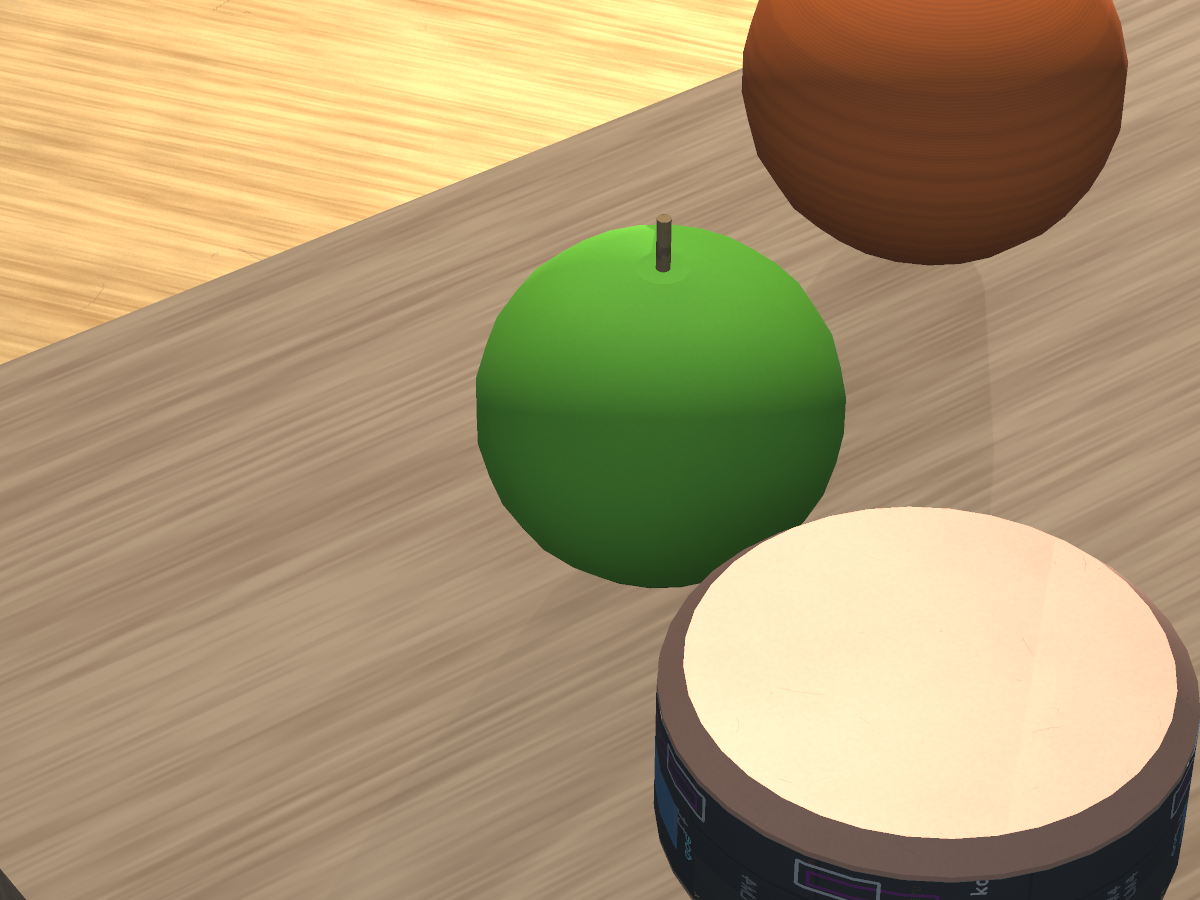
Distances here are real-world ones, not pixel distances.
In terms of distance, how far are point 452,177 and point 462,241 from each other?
0.62 meters

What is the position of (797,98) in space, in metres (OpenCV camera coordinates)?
(0.037, -0.065, 0.684)

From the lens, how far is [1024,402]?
0.68m

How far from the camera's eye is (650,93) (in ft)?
4.53

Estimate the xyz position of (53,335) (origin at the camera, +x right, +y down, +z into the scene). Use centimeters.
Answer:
(-18.7, -3.9, 126.1)

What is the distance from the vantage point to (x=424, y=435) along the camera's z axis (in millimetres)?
674

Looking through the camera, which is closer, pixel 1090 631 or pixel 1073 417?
pixel 1090 631

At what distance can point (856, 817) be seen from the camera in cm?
54.8

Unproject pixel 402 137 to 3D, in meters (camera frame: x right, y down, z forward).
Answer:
(-0.073, -0.115, 1.357)

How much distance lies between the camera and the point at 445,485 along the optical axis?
0.66 meters

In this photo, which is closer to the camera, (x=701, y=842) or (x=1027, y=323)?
(x=701, y=842)

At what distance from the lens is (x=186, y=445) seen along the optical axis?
67.1 cm

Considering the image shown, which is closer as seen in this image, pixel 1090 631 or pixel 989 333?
pixel 1090 631

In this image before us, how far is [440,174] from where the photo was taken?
1339 mm

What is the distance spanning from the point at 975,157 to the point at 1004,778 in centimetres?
15.9

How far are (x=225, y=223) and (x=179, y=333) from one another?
0.62 metres

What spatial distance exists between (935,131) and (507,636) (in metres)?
0.13

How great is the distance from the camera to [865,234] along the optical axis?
2.277 feet

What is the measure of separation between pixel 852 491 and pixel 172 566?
12.2cm

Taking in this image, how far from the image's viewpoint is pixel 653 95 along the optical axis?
1380mm

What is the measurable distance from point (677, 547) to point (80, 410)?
129 mm
